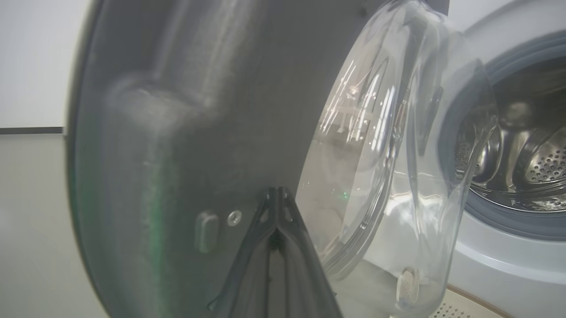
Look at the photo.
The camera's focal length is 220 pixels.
the spot at pixel [517, 259] z distance from camera: 38.5 centimeters
range to the spot at pixel [516, 38]: 29.5 centimeters
the spot at pixel [478, 284] z distance from camera: 43.6 centimeters
the spot at pixel [517, 259] / the spot at pixel [499, 40] distance: 38.7 centimeters
the spot at pixel [453, 292] depth value: 45.6 centimeters
the spot at pixel [481, 269] camera distance: 42.3 centimeters
camera proximity the spot at pixel [508, 270] vs the spot at pixel [499, 40]: the spot at pixel [499, 40]
